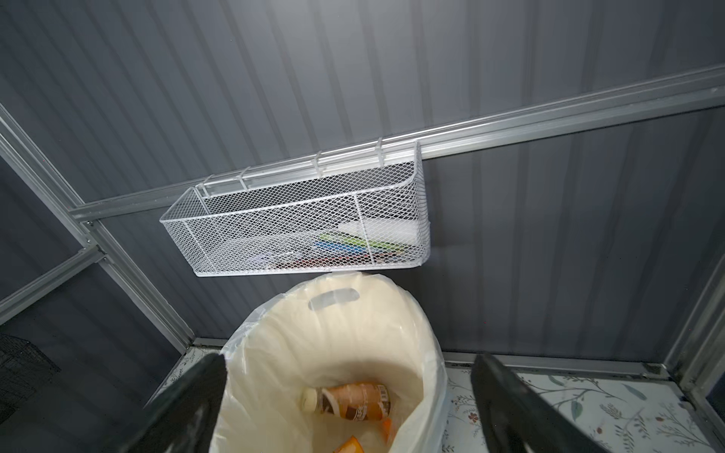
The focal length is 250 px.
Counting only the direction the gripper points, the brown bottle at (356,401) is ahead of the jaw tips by 0.202 m.
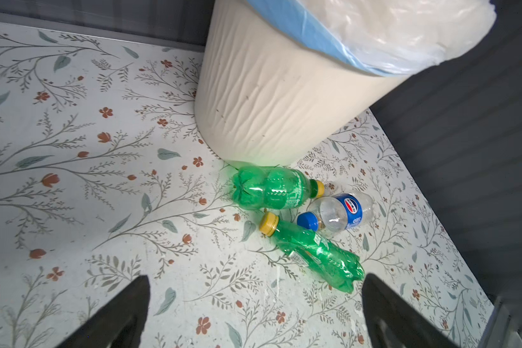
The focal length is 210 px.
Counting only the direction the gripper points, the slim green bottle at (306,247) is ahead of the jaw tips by 0.147 m.
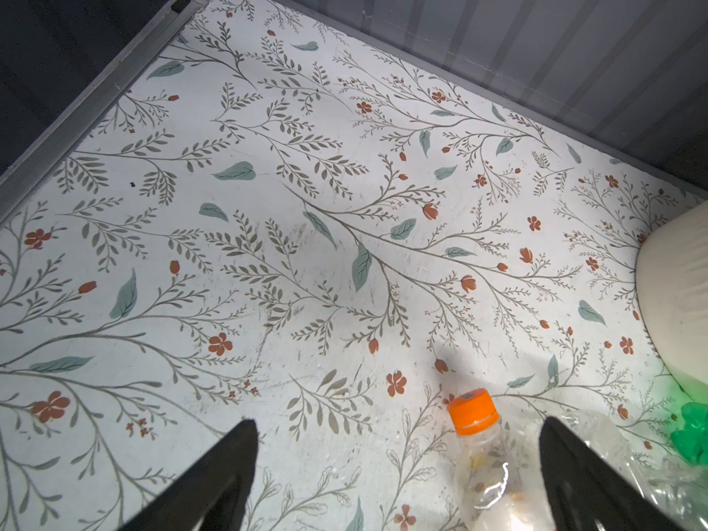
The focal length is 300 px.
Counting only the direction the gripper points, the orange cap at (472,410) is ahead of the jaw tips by 0.070 m.
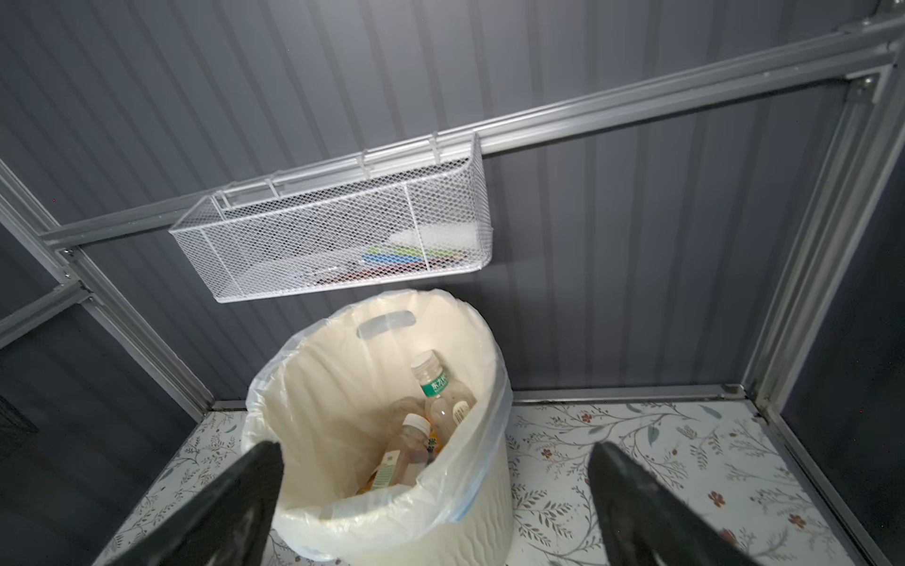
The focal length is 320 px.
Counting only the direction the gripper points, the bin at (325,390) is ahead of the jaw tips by 0.258 m.
